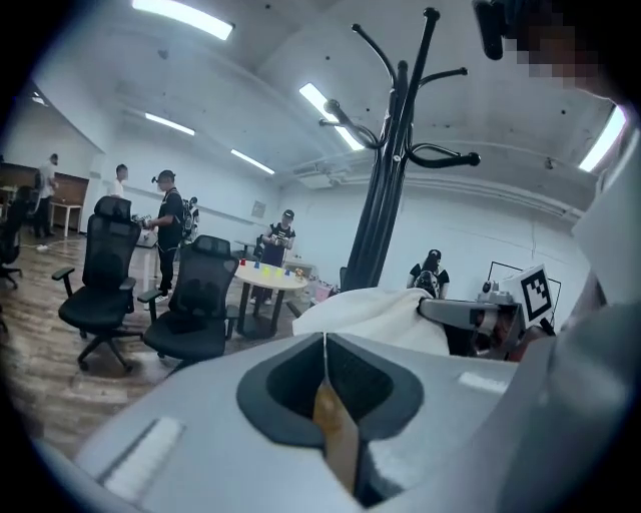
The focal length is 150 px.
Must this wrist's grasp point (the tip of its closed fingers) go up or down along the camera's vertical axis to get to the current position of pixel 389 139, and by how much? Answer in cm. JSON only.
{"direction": "up", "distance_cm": 24.6}

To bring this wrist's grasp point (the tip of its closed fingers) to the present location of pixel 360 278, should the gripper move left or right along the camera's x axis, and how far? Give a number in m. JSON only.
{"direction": "right", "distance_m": 0.048}

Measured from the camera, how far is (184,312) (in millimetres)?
898

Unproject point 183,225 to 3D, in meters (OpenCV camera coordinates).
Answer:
(-1.645, -0.404, 1.418)

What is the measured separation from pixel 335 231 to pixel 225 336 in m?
3.00

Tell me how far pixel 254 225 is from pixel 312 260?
2.59m

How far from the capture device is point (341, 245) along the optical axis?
331.0 centimetres

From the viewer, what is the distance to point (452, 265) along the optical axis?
195.1cm

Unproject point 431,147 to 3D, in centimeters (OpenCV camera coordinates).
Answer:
(23.1, -23.5, 23.1)

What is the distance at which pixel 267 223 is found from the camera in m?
5.13

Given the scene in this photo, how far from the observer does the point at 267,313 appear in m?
2.15

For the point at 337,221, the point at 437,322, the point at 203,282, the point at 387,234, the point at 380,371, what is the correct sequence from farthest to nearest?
the point at 337,221
the point at 203,282
the point at 387,234
the point at 437,322
the point at 380,371

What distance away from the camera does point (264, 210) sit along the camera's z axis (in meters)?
4.88

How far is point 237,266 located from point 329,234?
2565 millimetres

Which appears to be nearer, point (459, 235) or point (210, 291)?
point (210, 291)

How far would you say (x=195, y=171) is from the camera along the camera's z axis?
297.0 cm

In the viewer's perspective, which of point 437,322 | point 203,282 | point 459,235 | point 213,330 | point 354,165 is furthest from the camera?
point 354,165

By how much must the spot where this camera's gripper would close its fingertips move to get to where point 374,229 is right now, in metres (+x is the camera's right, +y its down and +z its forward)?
(0.068, -0.096, 0.097)

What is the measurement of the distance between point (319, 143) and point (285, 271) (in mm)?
2774

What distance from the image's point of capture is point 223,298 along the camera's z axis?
3.588ft

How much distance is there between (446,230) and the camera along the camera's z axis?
6.751 ft

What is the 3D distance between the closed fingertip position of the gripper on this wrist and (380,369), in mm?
52

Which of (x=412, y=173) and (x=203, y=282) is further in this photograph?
(x=412, y=173)

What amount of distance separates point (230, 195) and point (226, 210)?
1.534 ft

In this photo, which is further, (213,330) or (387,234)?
(213,330)

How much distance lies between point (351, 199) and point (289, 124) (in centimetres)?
204.2

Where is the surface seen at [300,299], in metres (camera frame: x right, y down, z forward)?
(-0.420, 0.827, 3.074)
